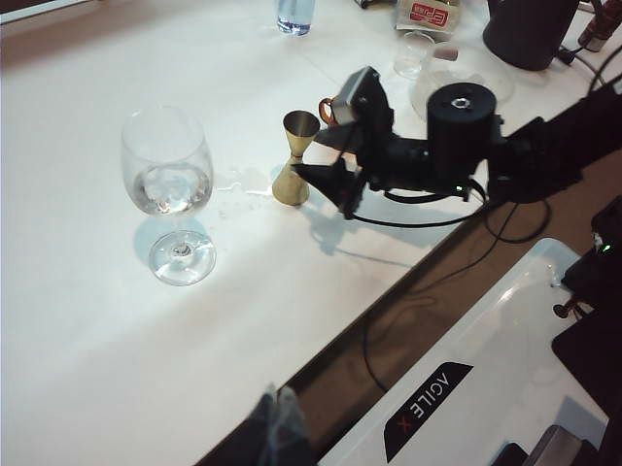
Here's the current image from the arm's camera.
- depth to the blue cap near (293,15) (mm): 779
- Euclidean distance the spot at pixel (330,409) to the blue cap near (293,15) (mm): 1029
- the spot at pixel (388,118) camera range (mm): 486
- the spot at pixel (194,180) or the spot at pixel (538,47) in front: spot at pixel (194,180)
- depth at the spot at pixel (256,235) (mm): 560
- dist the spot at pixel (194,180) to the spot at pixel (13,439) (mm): 292
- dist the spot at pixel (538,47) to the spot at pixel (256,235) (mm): 658
